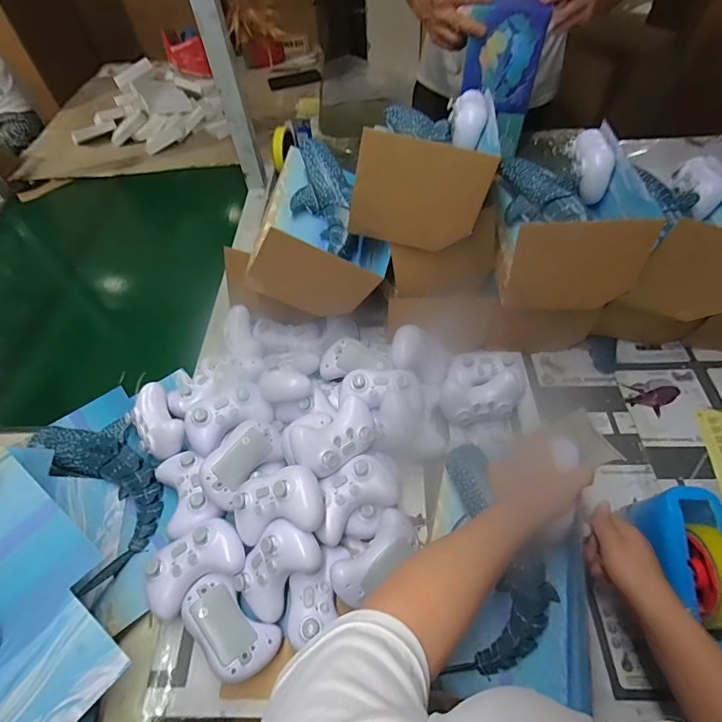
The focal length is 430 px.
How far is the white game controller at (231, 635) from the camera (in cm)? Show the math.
Edges: (188, 591), (264, 667)
True span ≈ 11.5 cm
Span in the image = √((264 - 188)² + (667 - 591)²) = 107 px
Depth = focal length · true span / span in the image = 430 · 11.5 / 107 = 46.2 cm
